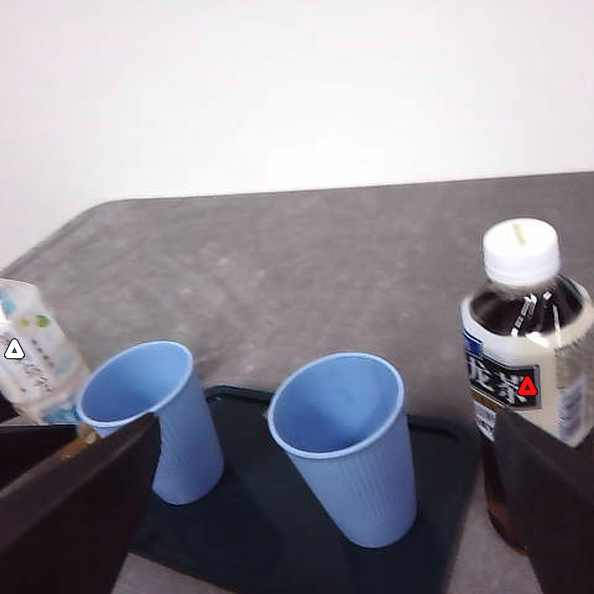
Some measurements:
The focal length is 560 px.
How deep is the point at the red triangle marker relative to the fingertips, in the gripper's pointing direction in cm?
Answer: 11.4 centimeters
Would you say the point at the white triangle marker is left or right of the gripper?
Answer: Left
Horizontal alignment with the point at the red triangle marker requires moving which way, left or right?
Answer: Right
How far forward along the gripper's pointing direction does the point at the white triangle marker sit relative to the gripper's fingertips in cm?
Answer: 27.2 centimeters
